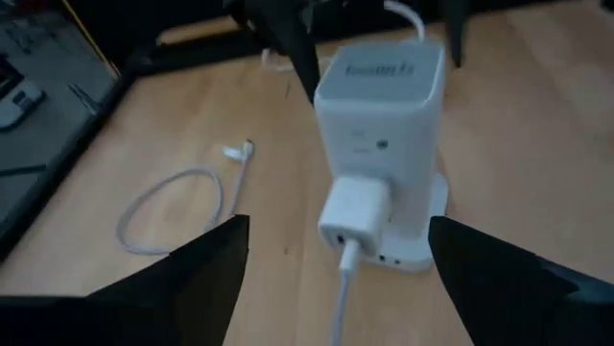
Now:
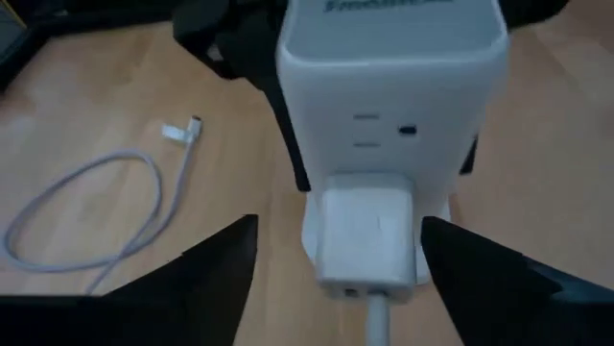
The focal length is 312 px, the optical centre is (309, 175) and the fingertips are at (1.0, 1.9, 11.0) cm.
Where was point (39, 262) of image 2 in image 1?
[139, 248]
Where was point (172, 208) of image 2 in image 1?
[230, 213]
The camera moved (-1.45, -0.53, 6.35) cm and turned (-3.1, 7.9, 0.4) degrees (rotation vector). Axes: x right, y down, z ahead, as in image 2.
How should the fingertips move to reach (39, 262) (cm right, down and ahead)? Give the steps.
In image 1: (139, 248)
Lens distortion: small
Without the rotation = (139, 248) rotated by (3.1, -7.9, -0.4) degrees = (81, 238)
Parallax in x = 81 - 39 = 42 px
Pixels from centre = 81 - 309 = -228 px
Depth = (focal length · move right - pixels from centre · move ahead) / parallax = (312 · (-1.45) - (-228) · 6.35) / 42 = (-452.4 - (-1447.8)) / 42 = 995.4 / 42 = 23.7 cm
Right of the camera ≈ -20.8 cm
Down from the camera ≈ 6.8 cm
Offset = (right, down, depth) - fingertips = (-20.8, 6.8, 23.7) - (1.0, 1.9, 11.0) = (-21.8, 4.9, 12.7) cm
Is that point where the fingertips would close? no
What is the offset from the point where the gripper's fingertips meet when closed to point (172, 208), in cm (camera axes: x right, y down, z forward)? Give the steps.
In image 1: (230, 213)
Lens distortion: small, but there's too little parallax to triangulate reliably
Estimated depth ≈ 24.8 cm
Right of the camera = (x - centre x) · depth / focal length = (172 - 309) · 24.8 / 312 = -10.9 cm
Down from the camera = (y - centre y) · depth / focal length = (208 - 175) · 24.8 / 312 = 2.6 cm
Offset = (right, down, depth) - fingertips = (-10.9, 2.6, 24.8) - (1.0, 1.9, 11.0) = (-11.9, 0.7, 13.8) cm
Is that point where the fingertips would close? no
